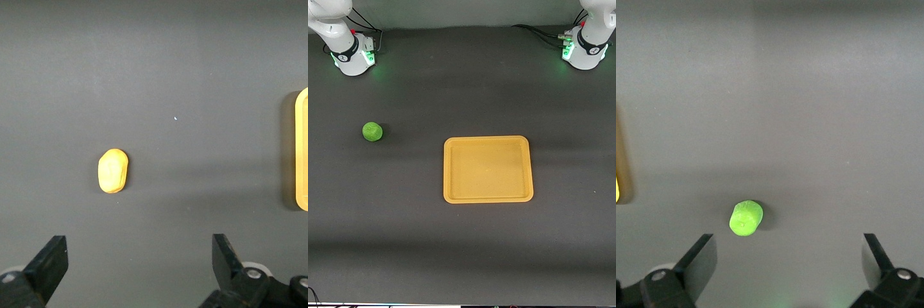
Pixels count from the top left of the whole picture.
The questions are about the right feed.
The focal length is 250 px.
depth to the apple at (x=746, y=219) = 55 centimetres.
